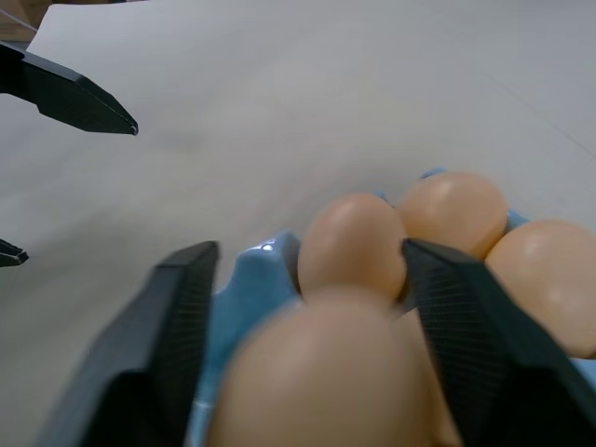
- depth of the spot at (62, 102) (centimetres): 17.2
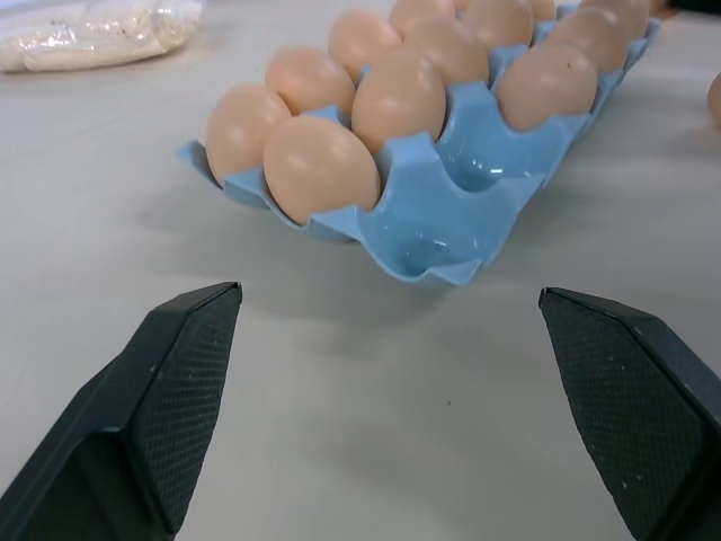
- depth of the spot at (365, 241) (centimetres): 14.7
